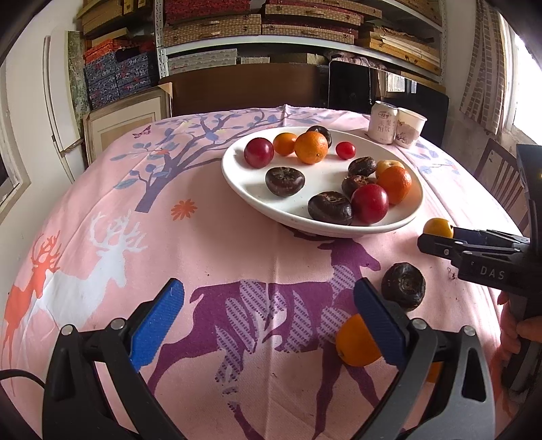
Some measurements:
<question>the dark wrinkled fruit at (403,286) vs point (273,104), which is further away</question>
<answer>point (273,104)</answer>
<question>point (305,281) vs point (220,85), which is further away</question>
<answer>point (220,85)</answer>
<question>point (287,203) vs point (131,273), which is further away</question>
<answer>point (287,203)</answer>
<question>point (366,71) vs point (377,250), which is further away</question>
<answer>point (366,71)</answer>
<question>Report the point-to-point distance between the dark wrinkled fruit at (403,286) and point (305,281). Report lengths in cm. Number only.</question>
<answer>8.1</answer>
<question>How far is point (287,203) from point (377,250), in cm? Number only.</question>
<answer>10.5</answer>
